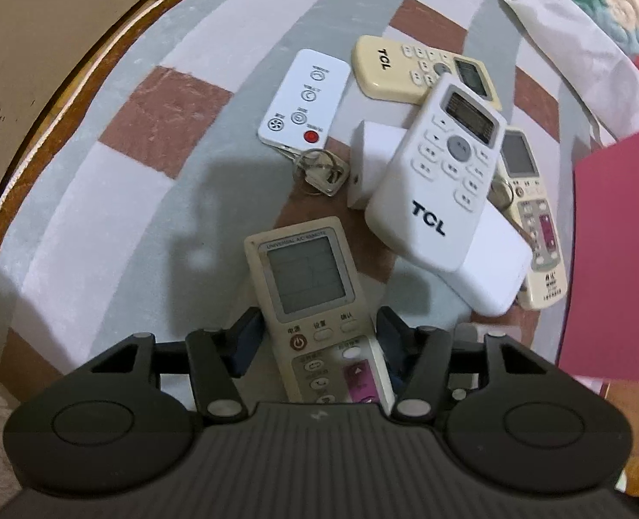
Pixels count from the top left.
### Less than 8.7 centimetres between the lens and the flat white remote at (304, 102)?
Nope.

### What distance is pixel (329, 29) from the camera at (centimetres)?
Depth: 20.7 centimetres.

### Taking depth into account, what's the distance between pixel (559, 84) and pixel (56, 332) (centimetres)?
Roughly 51.6 centimetres in a straight line.

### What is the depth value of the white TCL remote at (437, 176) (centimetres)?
Roughly 15.6 centimetres.

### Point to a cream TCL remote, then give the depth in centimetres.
(421, 68), 19.9 centimetres

